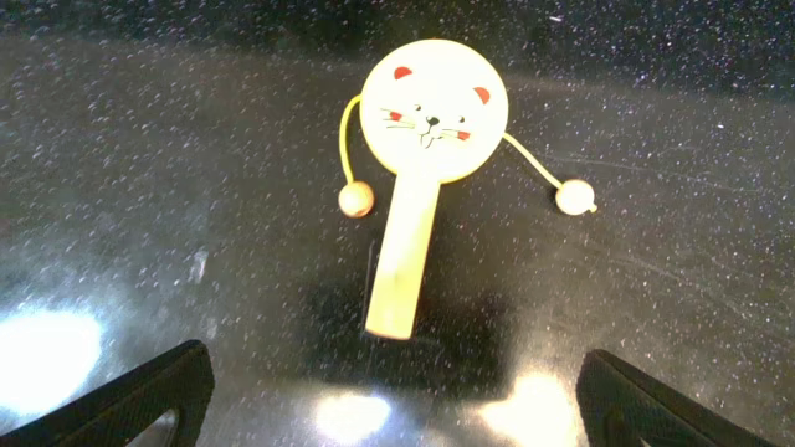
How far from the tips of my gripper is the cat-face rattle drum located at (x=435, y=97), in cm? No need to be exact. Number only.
8
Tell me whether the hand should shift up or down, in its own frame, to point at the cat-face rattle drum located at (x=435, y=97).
up
